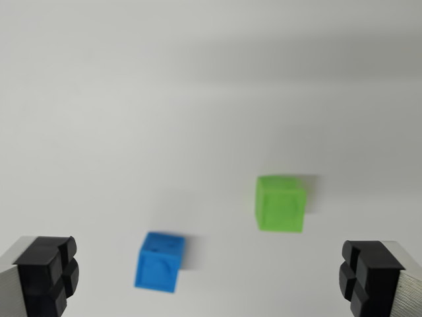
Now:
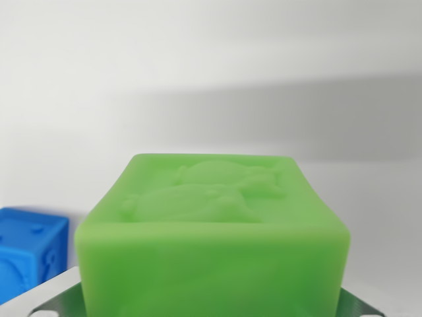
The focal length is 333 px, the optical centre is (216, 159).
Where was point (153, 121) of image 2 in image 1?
[236, 187]
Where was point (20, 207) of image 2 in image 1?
[158, 231]
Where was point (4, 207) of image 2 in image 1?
[149, 231]
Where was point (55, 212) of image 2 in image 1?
[177, 234]
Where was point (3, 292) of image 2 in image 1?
[155, 278]
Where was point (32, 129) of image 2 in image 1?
[171, 190]
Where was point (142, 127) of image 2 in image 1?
[230, 190]
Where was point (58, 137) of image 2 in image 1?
[185, 194]
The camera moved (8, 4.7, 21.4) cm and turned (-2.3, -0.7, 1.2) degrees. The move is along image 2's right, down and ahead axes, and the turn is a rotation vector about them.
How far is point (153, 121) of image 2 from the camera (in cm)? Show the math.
In image 1: (236, 187)
Lens distortion: small
Corrected for the turn = (236, 187) rotated by (2.3, 0.7, -1.2) degrees = (240, 173)
Parallax in x = 240 - 153 = 87 px
Pixels from centre = 240 - 216 = 24 px
Depth = (focal length * move right - pixels from centre * move ahead) / parallax = (333 * 8 - 24 * 21.4) / 87 = (2664 - 513.6) / 87 = 2150.4 / 87 = 24.7 cm
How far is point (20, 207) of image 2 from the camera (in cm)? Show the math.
In image 1: (158, 231)
Lens distortion: small
Corrected for the turn = (158, 231) rotated by (2.3, 0.7, -1.2) degrees = (164, 218)
Parallax in x = 164 - 20 = 144 px
Pixels from centre = 164 - 216 = -52 px
Depth = (focal length * move right - pixels from centre * move ahead) / parallax = (333 * 8 - (-52) * 21.4) / 144 = (2664 - (-1112.8)) / 144 = 3776.8 / 144 = 26.2 cm
